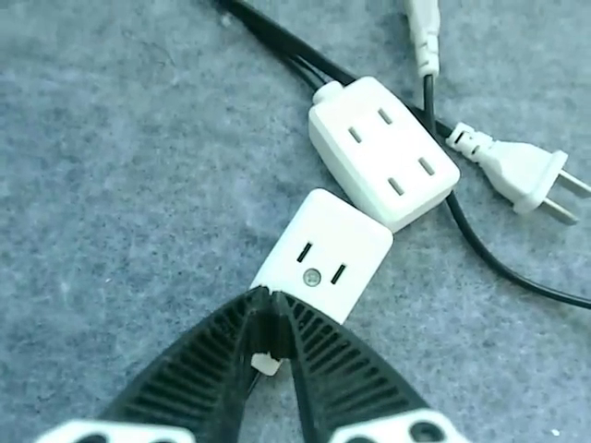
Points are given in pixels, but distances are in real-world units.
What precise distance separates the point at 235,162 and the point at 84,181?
0.163 ft

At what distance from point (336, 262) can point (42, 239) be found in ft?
0.312

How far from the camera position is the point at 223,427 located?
79 millimetres

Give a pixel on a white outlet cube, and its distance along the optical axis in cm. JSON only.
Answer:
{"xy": [321, 252], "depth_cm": 11.5}

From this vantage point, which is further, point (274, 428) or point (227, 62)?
point (227, 62)

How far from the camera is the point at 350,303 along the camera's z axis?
11.4 cm

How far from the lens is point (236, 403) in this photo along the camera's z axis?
9.0 cm

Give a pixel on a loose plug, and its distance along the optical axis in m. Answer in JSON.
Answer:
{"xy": [517, 173], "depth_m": 0.141}

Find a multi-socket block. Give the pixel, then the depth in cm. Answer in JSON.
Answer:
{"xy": [382, 151], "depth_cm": 12.8}

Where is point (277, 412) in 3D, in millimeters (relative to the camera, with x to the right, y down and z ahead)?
(-9, 58, 127)

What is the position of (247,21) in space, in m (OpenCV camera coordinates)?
(-0.022, -0.074, 0.154)

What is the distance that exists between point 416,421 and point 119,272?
0.327 ft

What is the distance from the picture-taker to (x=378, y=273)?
141 millimetres

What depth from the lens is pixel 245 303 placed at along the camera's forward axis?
0.364ft

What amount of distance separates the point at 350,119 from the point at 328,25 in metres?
0.050

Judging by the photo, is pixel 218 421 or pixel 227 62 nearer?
pixel 218 421

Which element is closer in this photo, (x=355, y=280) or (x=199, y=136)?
(x=355, y=280)

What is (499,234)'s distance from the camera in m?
0.146

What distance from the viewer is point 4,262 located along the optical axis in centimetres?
13.1

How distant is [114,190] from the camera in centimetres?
13.8
